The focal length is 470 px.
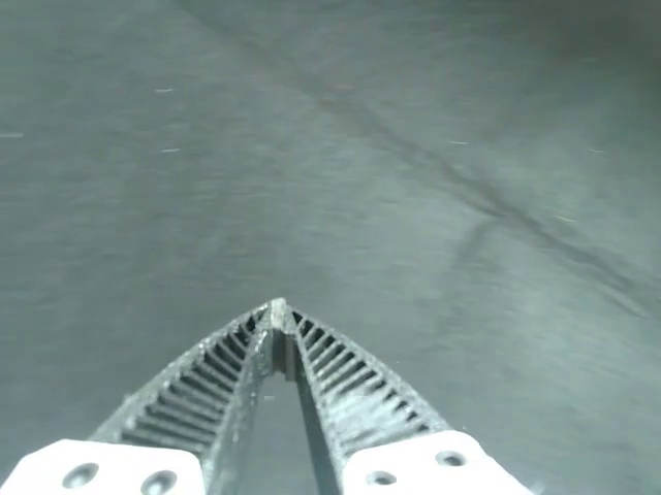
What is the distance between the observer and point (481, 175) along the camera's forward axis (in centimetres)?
20.6

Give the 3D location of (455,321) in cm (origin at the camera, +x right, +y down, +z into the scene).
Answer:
(5.1, 3.0, 17.8)

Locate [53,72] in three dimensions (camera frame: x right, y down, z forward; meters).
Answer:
(-0.132, -0.083, 0.232)

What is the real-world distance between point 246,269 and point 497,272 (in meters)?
0.101

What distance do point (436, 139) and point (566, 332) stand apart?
3.82 inches

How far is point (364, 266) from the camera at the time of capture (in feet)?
0.618

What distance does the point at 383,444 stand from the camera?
81mm

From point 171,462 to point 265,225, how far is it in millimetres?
134

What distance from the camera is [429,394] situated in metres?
0.167

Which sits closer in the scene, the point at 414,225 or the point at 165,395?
the point at 165,395

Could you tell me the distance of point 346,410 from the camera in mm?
88

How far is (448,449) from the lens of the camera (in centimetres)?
7.5

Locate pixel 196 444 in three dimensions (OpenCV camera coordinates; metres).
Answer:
(-0.021, 0.035, 0.080)

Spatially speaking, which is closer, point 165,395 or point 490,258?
point 165,395

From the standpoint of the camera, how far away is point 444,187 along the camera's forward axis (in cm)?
20.3

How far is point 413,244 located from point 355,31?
0.122 m

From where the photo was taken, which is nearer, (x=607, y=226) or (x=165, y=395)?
(x=165, y=395)

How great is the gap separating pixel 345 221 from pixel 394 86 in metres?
0.078

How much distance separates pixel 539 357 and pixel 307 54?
0.174 metres

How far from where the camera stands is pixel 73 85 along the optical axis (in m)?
0.230

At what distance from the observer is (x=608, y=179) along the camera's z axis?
0.675ft
